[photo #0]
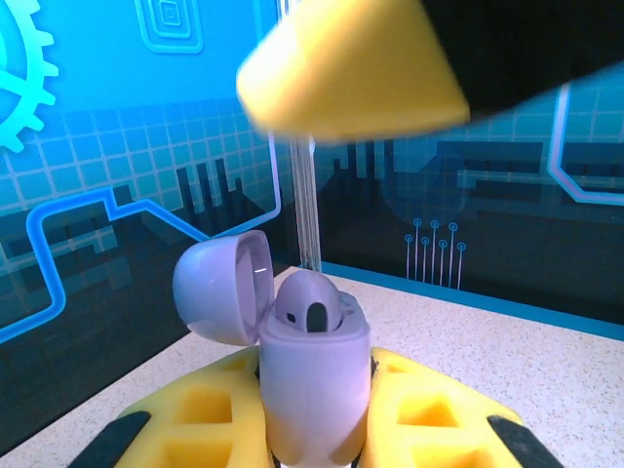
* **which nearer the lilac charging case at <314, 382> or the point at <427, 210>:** the lilac charging case at <314, 382>
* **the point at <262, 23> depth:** 75.5 cm
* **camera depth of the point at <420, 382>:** 7.3 cm
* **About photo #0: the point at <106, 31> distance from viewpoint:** 52.2 cm
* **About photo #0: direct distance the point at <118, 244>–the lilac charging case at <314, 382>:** 59.5 cm
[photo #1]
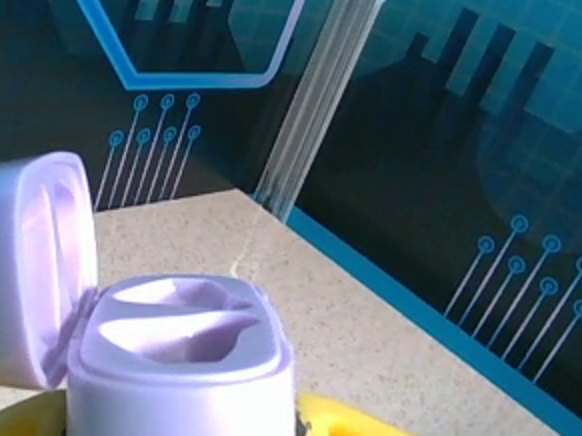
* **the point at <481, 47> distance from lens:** 83.7 cm
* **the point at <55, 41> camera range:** 63.4 cm
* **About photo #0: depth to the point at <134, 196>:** 58.6 cm
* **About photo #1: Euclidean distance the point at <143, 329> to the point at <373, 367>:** 68.4 cm
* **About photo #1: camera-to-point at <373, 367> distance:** 74.8 cm
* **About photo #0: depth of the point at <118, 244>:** 57.5 cm
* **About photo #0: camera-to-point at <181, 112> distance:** 63.5 cm
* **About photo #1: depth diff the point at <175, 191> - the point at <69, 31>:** 23.6 cm
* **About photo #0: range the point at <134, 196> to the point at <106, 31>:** 23.2 cm
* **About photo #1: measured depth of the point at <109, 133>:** 74.4 cm
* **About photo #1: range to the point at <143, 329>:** 8.1 cm
